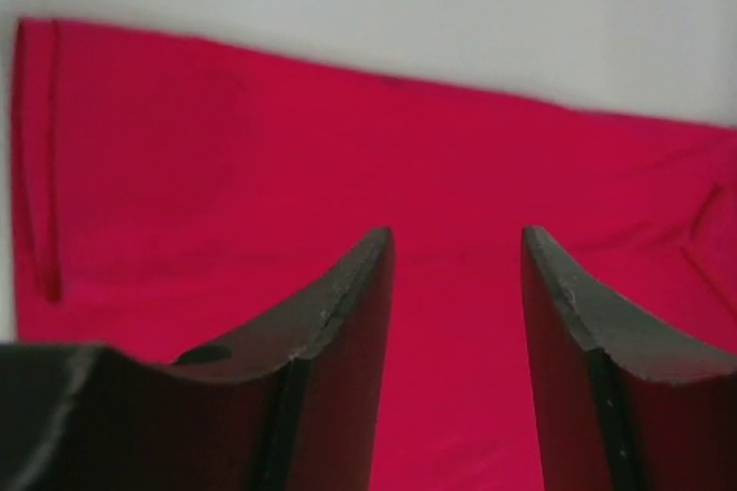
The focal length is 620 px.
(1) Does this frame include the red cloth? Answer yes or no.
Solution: yes
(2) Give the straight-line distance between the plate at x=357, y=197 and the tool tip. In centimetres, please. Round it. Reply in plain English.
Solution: I can't see the plate here.
